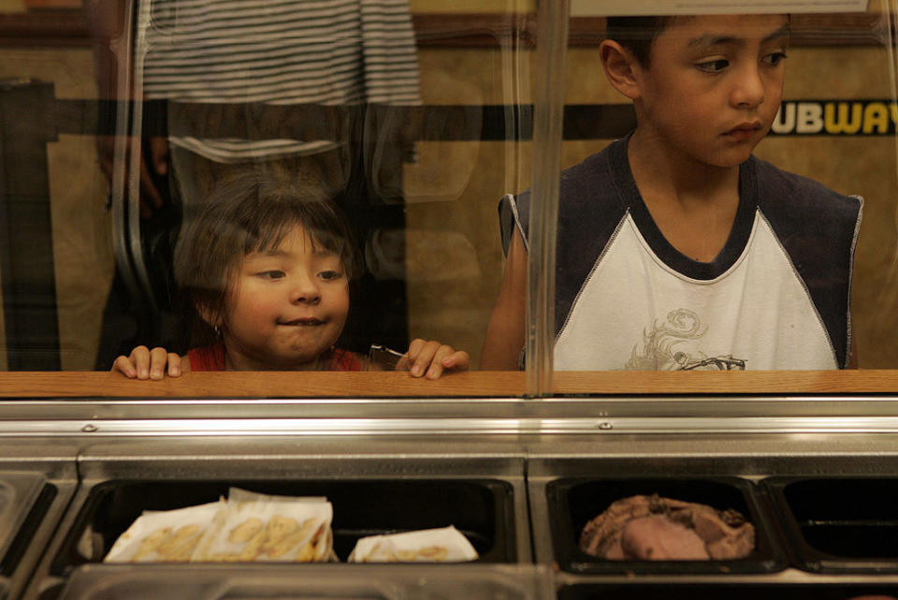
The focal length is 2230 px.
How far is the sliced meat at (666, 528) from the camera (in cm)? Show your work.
Endpoints: (580, 532), (755, 532)
Actual size: about 14.1 cm
Size in pixels = 755 - 580 = 175 px
Depth = focal length * actual size / size in pixels = 2230 * 14.1 / 175 = 179.7 cm
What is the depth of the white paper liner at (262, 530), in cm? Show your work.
Endpoints: (194, 550), (333, 552)
Actual size: about 11.3 cm
Size in pixels = sqrt((333 - 194)^2 + (552 - 550)^2) = 139 px
Depth = focal length * actual size / size in pixels = 2230 * 11.3 / 139 = 181.3 cm
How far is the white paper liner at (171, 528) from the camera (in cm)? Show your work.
Endpoints: (103, 561), (223, 502)
Actual size: about 10.8 cm
Size in pixels = sqrt((223 - 103)^2 + (561 - 502)^2) = 134 px
Depth = focal length * actual size / size in pixels = 2230 * 10.8 / 134 = 179.7 cm
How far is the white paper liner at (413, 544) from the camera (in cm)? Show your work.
Endpoints: (350, 554), (478, 554)
Actual size: about 10.4 cm
Size in pixels = 478 - 350 = 128 px
Depth = focal length * actual size / size in pixels = 2230 * 10.4 / 128 = 181.2 cm
